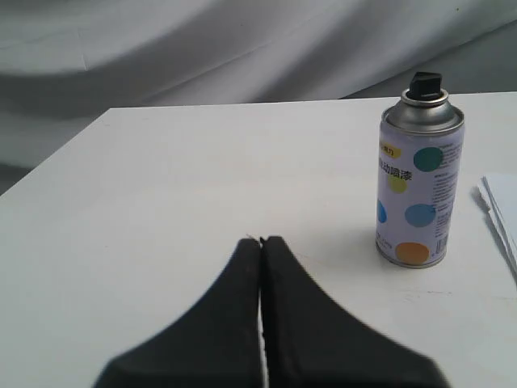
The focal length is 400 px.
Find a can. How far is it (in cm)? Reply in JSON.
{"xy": [419, 190], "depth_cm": 30.0}
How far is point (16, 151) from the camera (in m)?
1.237
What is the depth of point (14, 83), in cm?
111.1
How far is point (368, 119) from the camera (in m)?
0.595
